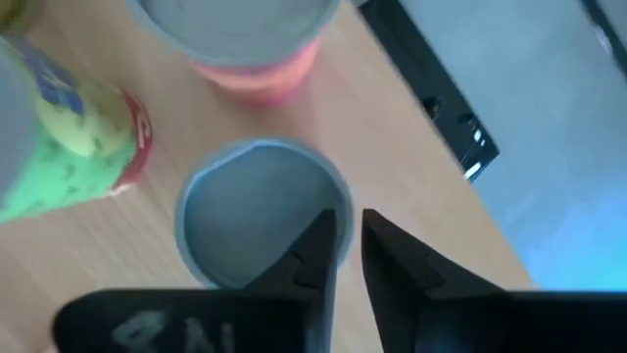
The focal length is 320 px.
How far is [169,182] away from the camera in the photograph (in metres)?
0.17

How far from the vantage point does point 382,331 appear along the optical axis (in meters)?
0.08

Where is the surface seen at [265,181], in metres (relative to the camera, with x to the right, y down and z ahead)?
(-0.017, 0.002, 0.120)

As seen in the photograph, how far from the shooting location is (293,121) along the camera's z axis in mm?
172

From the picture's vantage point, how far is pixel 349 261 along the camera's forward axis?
7.13 inches

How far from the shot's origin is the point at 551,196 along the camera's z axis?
1.25 meters

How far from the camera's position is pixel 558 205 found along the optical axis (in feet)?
4.11

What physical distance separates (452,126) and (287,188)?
2.219 feet

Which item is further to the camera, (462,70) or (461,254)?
(462,70)

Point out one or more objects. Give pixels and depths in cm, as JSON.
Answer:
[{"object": "small can", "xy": [249, 212], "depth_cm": 12.0}]

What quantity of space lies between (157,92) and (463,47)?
1276 mm

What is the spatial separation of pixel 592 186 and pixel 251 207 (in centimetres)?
162.6

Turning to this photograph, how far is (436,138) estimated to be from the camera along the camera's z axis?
18.0 centimetres

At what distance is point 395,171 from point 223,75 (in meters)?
0.11

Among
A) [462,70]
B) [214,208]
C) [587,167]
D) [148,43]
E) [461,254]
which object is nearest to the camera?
[214,208]

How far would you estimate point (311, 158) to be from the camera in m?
0.12

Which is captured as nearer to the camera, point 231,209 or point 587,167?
point 231,209

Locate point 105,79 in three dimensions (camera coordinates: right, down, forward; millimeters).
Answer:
(-104, -49, 159)
